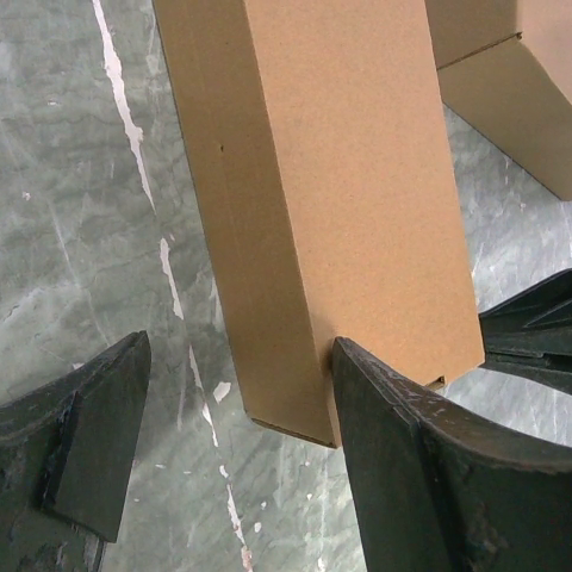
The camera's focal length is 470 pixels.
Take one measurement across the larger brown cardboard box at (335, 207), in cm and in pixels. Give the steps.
Physical size ≈ 10.2 cm
Opposite edges: (205, 230), (454, 186)
Apparent size = √((454 - 205)² + (230 - 186)²) = 253 px
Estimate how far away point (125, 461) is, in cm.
12.8
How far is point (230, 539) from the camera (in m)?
0.183
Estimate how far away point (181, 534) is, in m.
0.170
